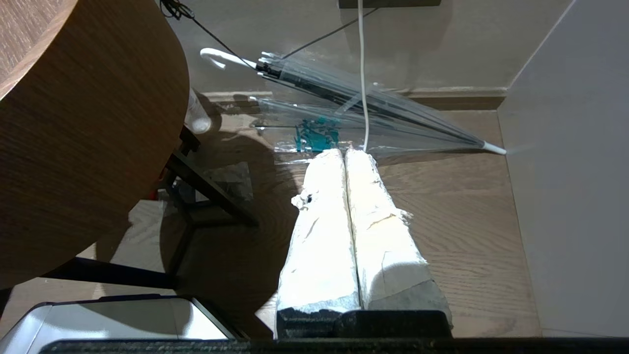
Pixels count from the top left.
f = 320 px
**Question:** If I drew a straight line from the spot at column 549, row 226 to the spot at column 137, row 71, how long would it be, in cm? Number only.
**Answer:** 71.3

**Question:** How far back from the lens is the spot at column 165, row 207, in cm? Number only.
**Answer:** 76.1

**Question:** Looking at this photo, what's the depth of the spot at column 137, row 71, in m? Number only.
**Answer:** 0.271

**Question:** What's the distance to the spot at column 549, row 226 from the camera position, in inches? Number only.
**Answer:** 23.7

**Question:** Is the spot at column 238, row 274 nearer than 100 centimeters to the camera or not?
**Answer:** yes

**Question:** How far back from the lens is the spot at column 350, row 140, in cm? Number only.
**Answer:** 73.6

